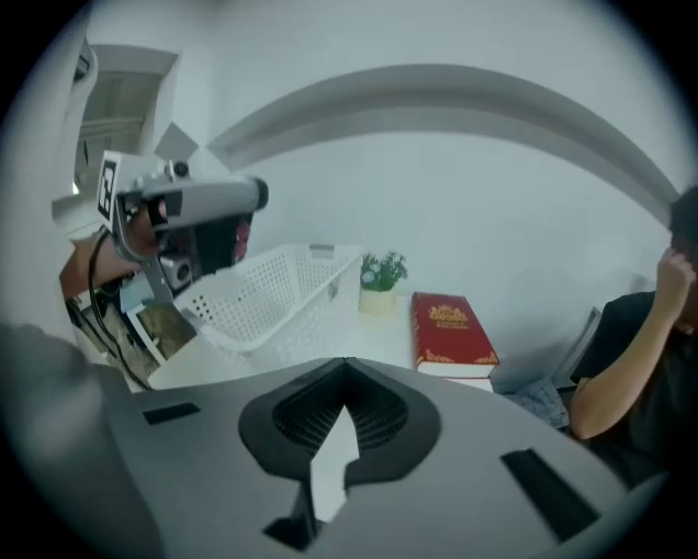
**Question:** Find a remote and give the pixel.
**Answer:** I don't see a remote.

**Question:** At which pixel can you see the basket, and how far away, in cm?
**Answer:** (271,301), 46.4 cm

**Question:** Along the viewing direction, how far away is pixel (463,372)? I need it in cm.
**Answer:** Pixel (463,372) has a depth from the camera of 27.9 cm.

